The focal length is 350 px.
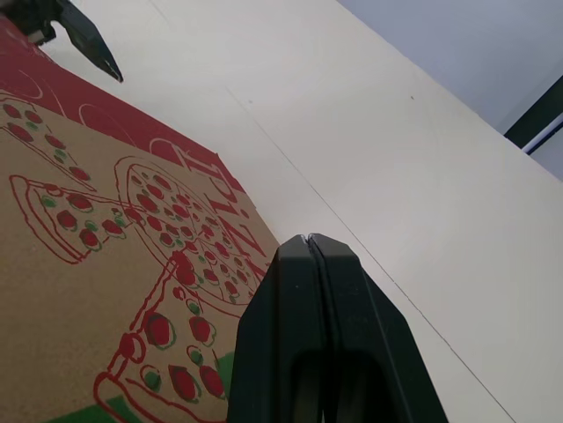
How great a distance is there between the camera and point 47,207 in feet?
0.362

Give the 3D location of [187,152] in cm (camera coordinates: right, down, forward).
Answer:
(-7.2, -4.7, 26.1)

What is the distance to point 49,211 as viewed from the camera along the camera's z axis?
0.110m

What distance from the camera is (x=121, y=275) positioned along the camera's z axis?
0.378 feet

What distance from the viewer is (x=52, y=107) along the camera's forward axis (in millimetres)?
153

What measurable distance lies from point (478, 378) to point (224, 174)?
27.6 centimetres

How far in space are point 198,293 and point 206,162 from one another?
6.23 inches

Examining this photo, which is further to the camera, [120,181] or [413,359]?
[120,181]

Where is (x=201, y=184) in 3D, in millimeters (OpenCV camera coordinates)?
(-56, -20, 237)

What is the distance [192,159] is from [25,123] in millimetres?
131

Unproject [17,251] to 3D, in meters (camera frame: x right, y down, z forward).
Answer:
(-0.072, 0.010, 0.092)

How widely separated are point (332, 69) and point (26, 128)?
481 mm

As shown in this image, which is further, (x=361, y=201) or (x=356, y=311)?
(x=361, y=201)

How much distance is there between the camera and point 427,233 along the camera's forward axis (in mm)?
375

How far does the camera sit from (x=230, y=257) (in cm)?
19.2

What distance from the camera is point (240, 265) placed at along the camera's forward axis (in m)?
0.196

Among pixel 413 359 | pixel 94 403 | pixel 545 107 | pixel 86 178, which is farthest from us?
pixel 545 107

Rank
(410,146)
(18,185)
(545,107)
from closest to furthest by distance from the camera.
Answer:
(18,185), (410,146), (545,107)

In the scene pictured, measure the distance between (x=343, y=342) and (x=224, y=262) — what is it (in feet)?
0.429

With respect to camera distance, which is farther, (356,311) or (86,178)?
(86,178)

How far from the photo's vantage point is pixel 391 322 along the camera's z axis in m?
0.065

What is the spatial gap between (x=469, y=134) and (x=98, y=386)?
57.8 cm

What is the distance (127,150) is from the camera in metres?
0.182
